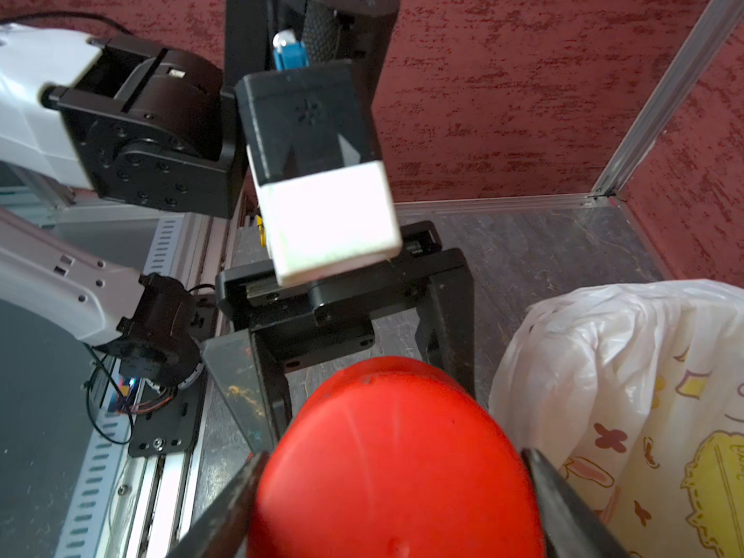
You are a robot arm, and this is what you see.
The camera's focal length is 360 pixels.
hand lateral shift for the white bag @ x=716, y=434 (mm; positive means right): 222
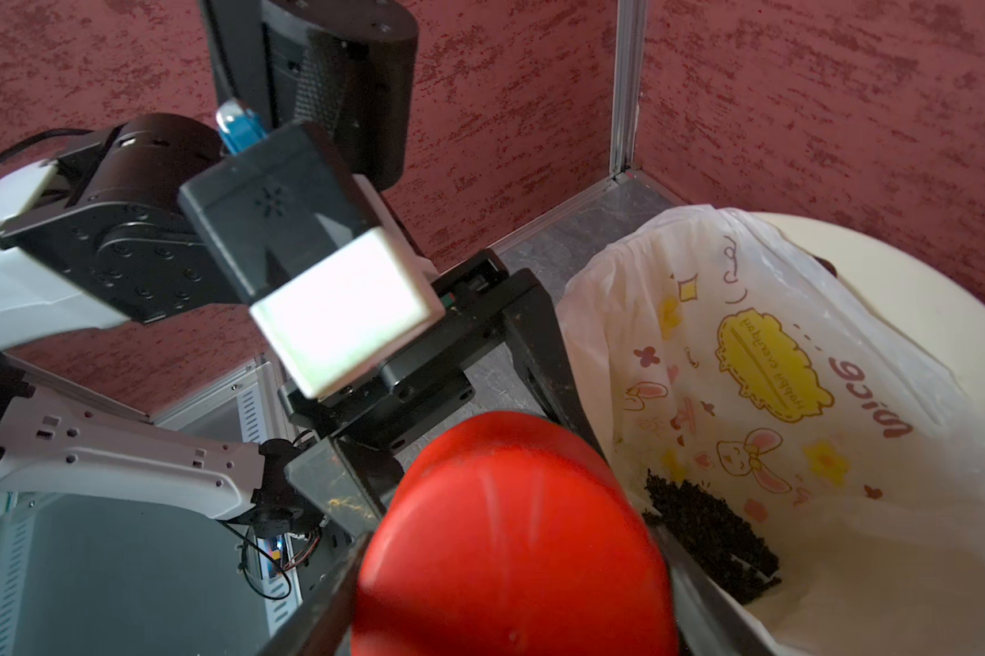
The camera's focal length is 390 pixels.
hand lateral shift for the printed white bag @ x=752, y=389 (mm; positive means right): 218
